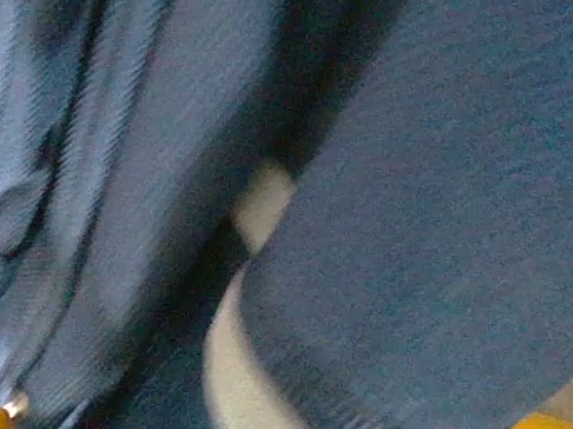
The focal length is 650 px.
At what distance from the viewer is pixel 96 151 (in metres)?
0.091

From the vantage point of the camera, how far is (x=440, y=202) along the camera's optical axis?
0.062 m

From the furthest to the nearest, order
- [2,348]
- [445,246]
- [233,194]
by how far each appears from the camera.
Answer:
[2,348] → [233,194] → [445,246]

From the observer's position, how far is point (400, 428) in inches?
2.66

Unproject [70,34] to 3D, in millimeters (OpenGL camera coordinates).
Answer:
(-30, 25, -88)

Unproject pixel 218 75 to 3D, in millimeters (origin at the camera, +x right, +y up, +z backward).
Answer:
(-8, 16, -75)

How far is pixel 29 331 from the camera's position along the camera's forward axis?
107 mm

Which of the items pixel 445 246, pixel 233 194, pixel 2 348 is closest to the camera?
pixel 445 246

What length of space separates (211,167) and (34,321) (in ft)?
0.158

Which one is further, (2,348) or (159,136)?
(2,348)

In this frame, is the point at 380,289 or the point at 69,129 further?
the point at 69,129

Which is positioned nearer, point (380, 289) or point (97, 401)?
point (380, 289)

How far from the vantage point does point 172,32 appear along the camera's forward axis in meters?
0.078

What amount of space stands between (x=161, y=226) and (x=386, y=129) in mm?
34

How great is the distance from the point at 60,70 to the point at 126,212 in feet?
0.076

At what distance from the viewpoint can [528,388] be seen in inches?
2.62

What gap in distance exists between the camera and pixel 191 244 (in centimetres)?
8.7

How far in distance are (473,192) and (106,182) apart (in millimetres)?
52

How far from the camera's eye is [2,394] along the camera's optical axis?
0.376 feet

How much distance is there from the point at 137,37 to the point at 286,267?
0.036 m

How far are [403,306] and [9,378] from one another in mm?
79

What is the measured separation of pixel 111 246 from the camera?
0.090m

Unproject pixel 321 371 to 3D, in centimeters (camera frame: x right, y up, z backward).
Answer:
(0.3, -1.6, -6.9)
